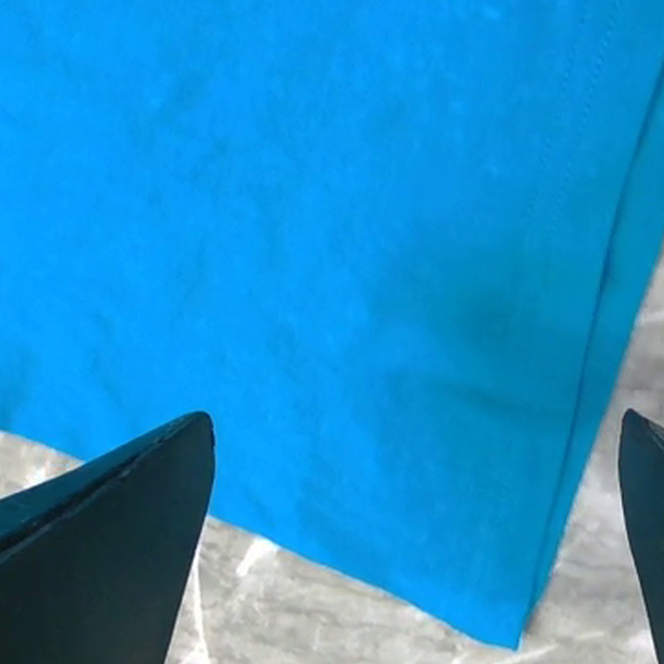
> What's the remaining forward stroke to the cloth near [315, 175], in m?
Estimated 0.078 metres.
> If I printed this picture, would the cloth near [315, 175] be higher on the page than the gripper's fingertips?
Yes.
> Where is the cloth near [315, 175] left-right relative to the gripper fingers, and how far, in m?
Approximately 0.028 metres left.
